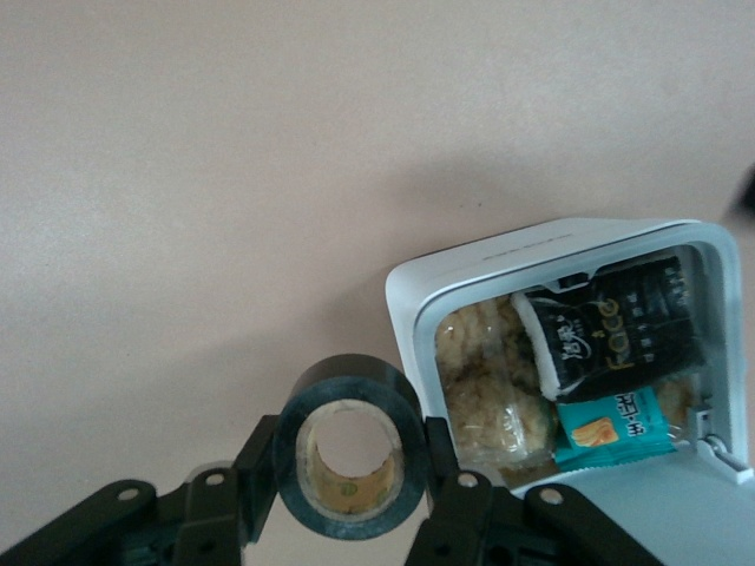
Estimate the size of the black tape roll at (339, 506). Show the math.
Physical size ≈ 5.8 cm
Edges: (333, 356), (363, 537)
Apparent size = sqrt((363 - 333)^2 + (537 - 356)^2) = 183 px
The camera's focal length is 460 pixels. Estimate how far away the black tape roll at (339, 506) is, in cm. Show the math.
Depth = focal length * physical size / apparent size = 460 * 5.8 / 183 = 14.6 cm
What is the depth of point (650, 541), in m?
0.200
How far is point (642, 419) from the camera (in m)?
0.225
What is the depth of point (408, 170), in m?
0.294
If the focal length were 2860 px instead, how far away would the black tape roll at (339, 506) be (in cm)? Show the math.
Depth = focal length * physical size / apparent size = 2860 * 5.8 / 183 = 90.6 cm
